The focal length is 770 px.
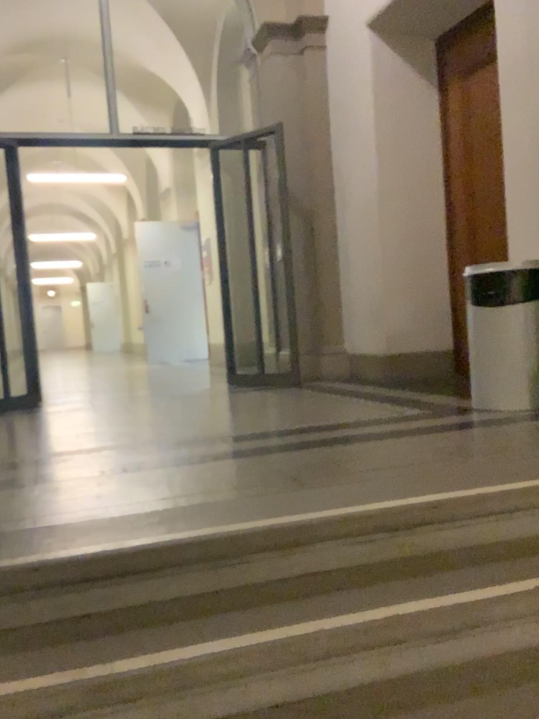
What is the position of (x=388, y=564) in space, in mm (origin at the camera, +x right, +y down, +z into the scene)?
(313, 536, 2018)

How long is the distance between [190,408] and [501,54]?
2553mm

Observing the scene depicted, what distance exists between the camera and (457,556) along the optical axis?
2.06m

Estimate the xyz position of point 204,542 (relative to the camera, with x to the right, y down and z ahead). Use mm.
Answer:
(-158, 447, 1894)

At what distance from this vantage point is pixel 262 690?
5.37ft

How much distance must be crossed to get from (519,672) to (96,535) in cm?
105

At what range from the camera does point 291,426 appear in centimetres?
353

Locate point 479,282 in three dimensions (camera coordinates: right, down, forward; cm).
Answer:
(105, -39, 384)

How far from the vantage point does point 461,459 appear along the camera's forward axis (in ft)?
8.39

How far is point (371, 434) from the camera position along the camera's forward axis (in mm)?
3192

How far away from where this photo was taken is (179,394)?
16.2 feet

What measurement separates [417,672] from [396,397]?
2600 mm

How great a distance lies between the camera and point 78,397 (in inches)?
198

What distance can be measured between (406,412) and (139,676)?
2.38 m

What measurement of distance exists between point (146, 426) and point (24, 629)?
2.13 metres

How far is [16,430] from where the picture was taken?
4.03 m

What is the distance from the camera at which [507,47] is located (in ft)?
13.4

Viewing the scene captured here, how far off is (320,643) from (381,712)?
187 millimetres
